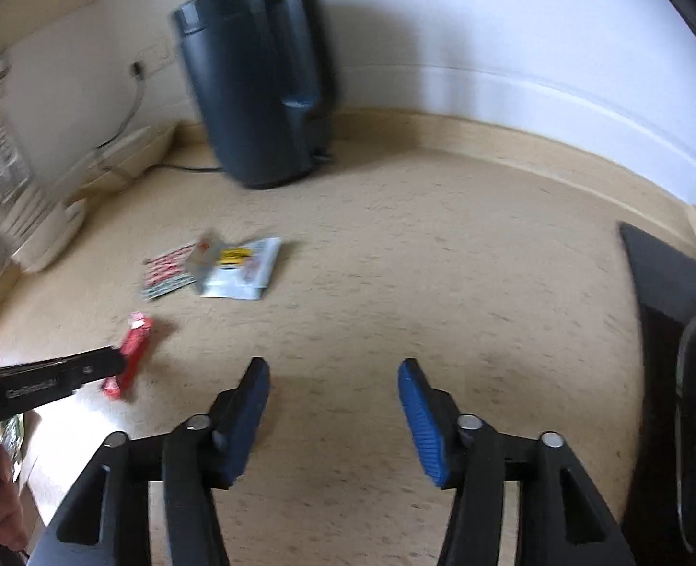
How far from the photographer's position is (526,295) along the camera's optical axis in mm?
183

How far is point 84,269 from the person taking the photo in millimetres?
276

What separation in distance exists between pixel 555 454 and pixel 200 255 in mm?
260

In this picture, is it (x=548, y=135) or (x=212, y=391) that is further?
(x=548, y=135)

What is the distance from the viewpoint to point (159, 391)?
162 mm

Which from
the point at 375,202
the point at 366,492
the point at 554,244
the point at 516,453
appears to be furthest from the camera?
the point at 375,202

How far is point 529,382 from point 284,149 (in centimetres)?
29.8

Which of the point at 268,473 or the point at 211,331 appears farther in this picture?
the point at 211,331

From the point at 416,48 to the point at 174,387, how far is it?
41.6cm

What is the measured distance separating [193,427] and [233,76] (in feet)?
0.961

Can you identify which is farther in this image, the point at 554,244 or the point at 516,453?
the point at 554,244

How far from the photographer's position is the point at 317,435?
0.460 ft

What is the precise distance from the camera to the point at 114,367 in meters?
0.156

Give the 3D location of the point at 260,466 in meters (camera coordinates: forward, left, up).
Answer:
(0.130, 0.046, -0.098)

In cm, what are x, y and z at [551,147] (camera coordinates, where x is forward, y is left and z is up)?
(26.5, -24.6, 16.4)

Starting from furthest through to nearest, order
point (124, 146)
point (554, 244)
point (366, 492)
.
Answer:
1. point (124, 146)
2. point (554, 244)
3. point (366, 492)

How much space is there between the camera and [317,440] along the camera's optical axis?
0.138m

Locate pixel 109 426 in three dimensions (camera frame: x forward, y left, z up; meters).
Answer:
(0.142, 0.173, -0.103)

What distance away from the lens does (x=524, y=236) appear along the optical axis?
22.0 cm

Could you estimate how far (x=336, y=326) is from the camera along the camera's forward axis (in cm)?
18.6

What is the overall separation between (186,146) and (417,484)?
67.4 centimetres

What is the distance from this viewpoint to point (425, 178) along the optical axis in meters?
0.290

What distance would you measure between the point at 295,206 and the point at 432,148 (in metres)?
0.197
